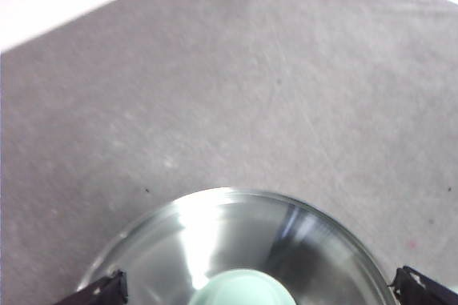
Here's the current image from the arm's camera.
* **fingertips to the lid at (210, 232) along approach axis:** 0.07 metres
* **the lid at (210, 232) left-right relation to gripper:** left
